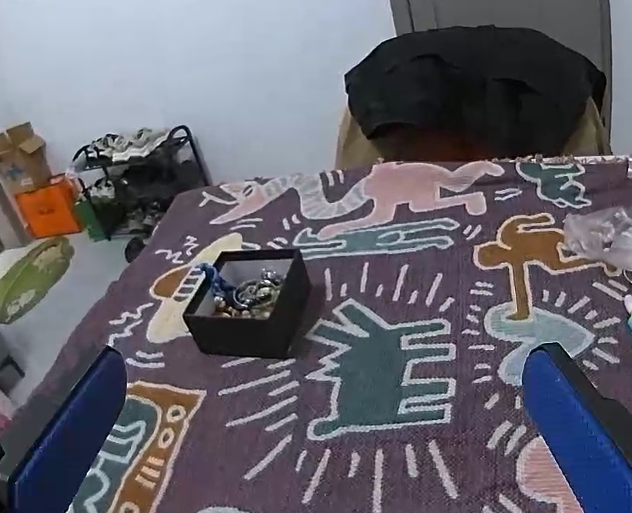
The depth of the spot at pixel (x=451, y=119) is 0.840 m.
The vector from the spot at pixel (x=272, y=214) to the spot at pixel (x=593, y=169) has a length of 0.498 m.
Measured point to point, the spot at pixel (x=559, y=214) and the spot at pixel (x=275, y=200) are 0.437 m apart.
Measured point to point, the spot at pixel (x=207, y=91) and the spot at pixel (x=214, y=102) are 0.063 m apart.
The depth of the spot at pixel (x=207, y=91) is 2.010 m.
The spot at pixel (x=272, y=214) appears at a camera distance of 0.736 m.
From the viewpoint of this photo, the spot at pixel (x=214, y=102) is 2.044 m away.
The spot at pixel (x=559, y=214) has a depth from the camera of 0.562 m.
